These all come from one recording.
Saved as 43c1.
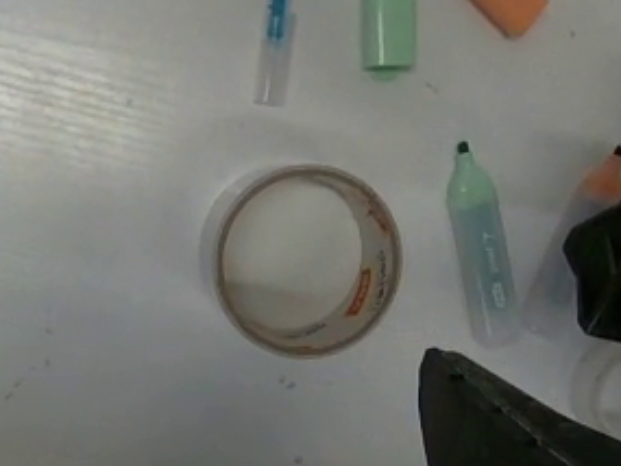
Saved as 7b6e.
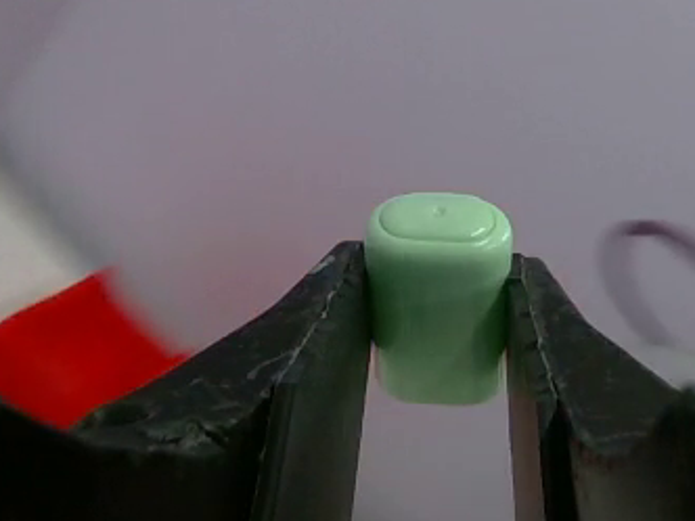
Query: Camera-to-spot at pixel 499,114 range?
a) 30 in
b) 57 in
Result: a
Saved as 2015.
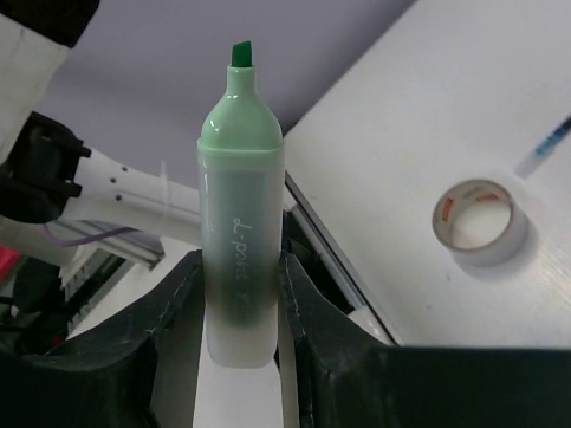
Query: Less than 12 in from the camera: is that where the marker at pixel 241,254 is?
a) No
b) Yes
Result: b
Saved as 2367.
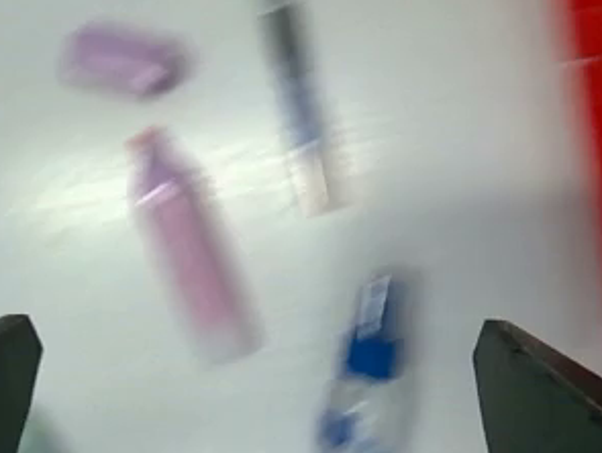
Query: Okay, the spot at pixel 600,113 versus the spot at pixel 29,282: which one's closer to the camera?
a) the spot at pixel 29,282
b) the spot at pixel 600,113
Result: b
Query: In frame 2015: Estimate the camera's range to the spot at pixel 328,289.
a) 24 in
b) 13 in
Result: a
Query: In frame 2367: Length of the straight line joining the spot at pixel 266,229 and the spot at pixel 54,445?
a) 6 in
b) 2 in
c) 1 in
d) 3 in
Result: a
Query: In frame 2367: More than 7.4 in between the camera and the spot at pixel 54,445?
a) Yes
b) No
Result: a
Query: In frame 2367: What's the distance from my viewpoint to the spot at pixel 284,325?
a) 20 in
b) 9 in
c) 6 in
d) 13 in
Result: d
